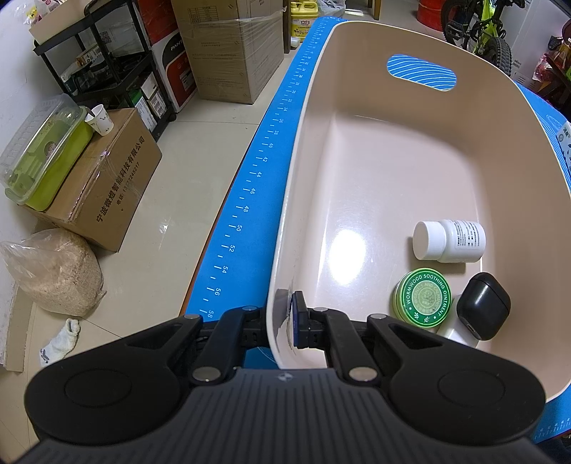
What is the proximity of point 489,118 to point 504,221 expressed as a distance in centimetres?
11.4

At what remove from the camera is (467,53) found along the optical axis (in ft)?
0.57

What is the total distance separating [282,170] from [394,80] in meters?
0.16

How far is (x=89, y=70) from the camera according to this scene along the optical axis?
0.56 m

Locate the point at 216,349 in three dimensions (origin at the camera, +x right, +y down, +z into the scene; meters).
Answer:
(-0.020, 0.033, 0.069)

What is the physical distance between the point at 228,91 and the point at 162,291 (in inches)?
29.25

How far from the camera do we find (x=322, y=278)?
0.21 metres

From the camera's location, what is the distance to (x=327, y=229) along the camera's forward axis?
8.79 inches

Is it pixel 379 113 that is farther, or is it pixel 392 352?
pixel 379 113

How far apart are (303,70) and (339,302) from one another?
30.9cm

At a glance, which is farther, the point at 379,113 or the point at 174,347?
the point at 379,113

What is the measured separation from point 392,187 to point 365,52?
14.0 cm

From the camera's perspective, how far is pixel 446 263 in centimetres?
20.6

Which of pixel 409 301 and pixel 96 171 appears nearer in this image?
pixel 409 301

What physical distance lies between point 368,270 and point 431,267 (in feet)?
0.20

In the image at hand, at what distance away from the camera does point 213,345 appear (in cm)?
7.1

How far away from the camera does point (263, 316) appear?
108 millimetres

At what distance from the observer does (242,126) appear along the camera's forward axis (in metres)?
0.88

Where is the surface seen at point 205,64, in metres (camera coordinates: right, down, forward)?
(-0.294, -0.600, 0.778)

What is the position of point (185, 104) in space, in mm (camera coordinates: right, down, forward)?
(-417, -523, 935)

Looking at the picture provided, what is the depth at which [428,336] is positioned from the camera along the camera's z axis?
69 mm

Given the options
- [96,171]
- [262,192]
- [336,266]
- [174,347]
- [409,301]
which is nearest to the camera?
[174,347]

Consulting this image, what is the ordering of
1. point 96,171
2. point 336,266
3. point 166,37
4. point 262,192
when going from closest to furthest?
point 336,266
point 262,192
point 96,171
point 166,37
